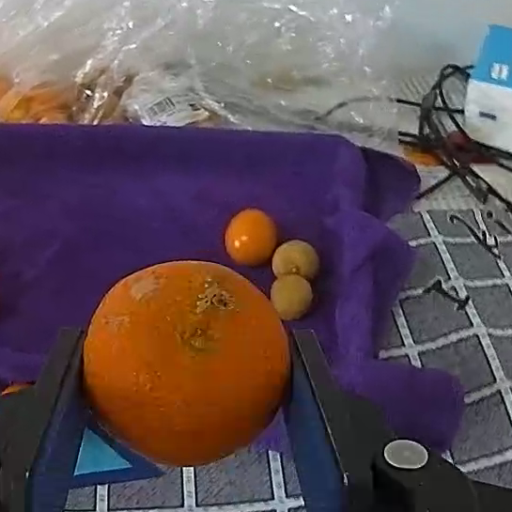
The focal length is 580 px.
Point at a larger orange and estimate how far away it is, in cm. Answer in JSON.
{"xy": [187, 348], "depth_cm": 10.0}
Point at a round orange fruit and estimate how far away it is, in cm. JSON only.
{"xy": [250, 233], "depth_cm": 34.5}
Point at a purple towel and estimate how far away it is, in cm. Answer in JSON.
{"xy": [62, 208], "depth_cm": 41.1}
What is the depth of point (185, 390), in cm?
9.7
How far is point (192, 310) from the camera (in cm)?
10.4
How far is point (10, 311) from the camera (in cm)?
34.0
